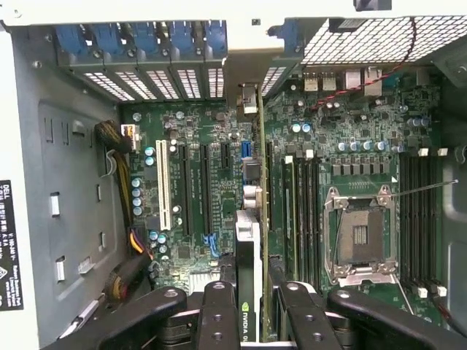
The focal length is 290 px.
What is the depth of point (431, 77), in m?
0.286
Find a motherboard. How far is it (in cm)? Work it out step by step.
Location: (343, 154)
Edge pixels: (132, 194), (440, 202)
Size in the image = √((440 − 132)² + (202 − 194)²) = 308 px
Real size ≈ 31.7 cm
Distance from the camera = focal length × real size ÷ size in the image = 290 × 31.7 ÷ 308 = 29.8 cm
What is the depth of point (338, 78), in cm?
27.8
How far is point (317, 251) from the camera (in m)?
0.295
